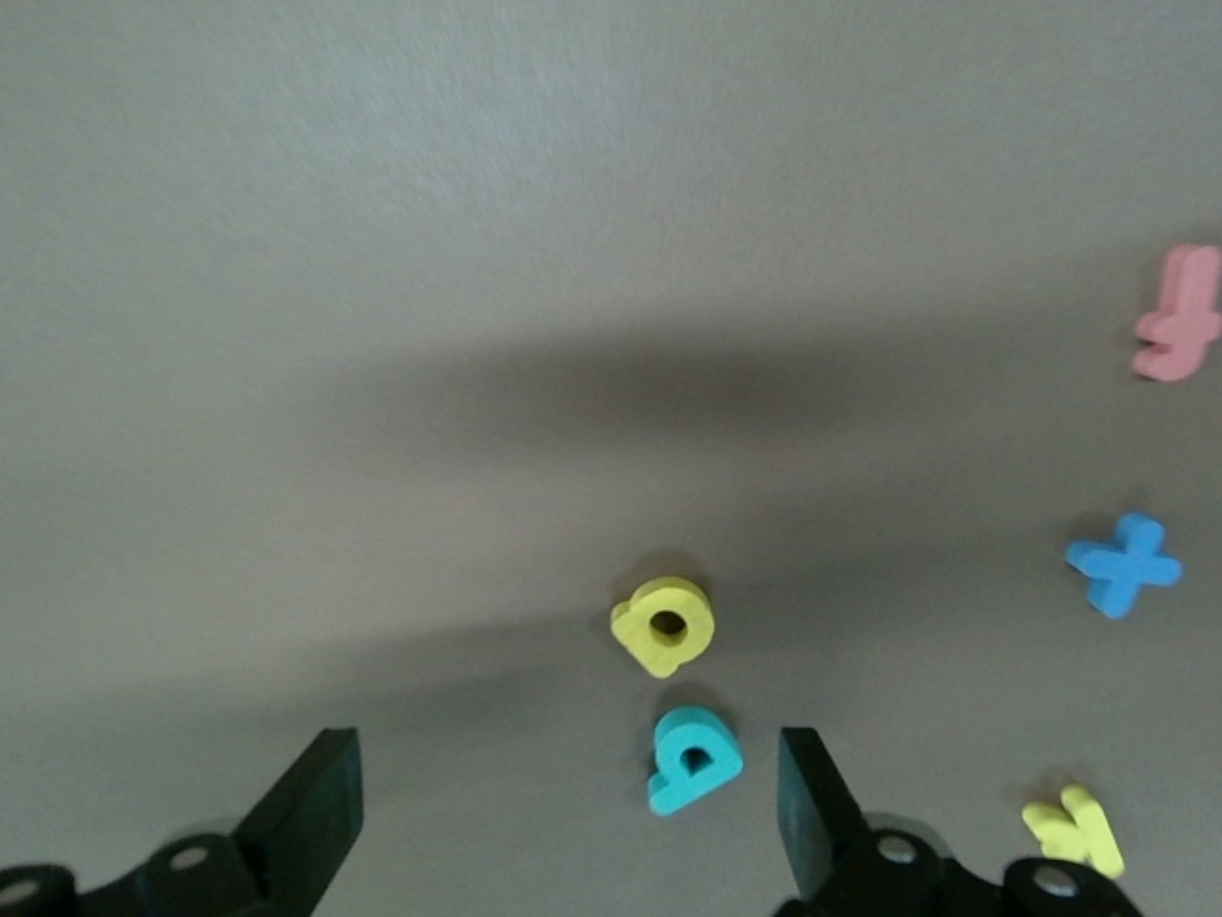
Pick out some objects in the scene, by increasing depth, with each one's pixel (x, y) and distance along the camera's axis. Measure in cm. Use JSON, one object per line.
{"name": "pink foam letter", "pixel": [1184, 321], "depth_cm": 18.4}
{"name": "blue foam letter X", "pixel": [1117, 572], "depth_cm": 20.4}

